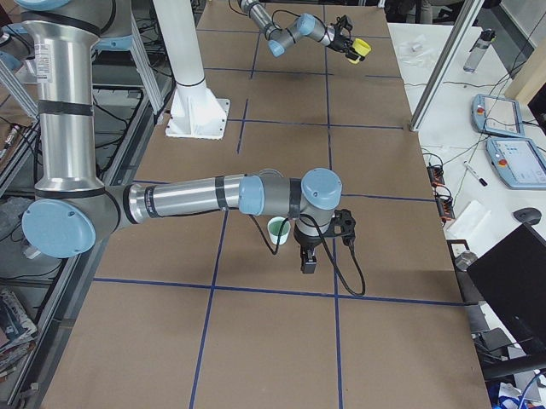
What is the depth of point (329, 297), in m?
1.002
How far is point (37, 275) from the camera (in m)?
1.787
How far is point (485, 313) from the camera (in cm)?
105.4
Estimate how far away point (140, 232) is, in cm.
114.1
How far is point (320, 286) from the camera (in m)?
1.024
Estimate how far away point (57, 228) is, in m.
0.563
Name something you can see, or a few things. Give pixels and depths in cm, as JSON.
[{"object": "white pedestal column", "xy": [194, 111], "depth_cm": 136.9}, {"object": "stack of magazines", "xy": [18, 331], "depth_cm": 152.0}, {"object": "clear water bottle", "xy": [488, 35], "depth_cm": 174.0}, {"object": "orange black power strip", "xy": [442, 197], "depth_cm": 129.5}, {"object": "aluminium frame post", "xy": [468, 13], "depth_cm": 101.5}, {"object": "black computer mouse", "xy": [532, 216], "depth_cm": 127.6}]
